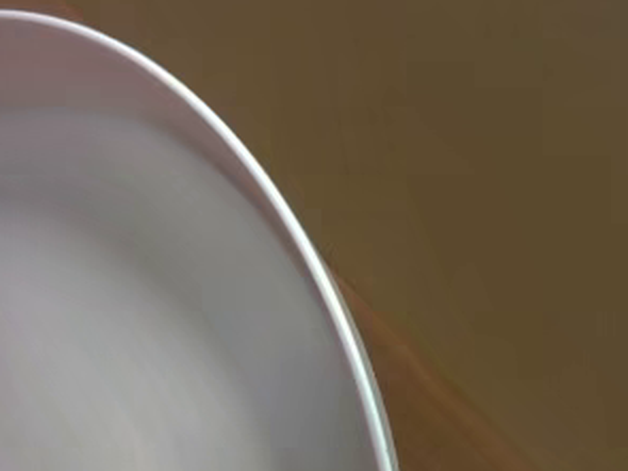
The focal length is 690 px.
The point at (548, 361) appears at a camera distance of 49.6 centimeters.
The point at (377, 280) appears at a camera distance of 53.6 centimeters.
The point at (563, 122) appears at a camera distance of 41.8 centimeters.
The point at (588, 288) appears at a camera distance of 45.6 centimeters.
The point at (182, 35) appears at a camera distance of 52.2 centimeters.
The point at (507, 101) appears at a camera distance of 42.9 centimeters.
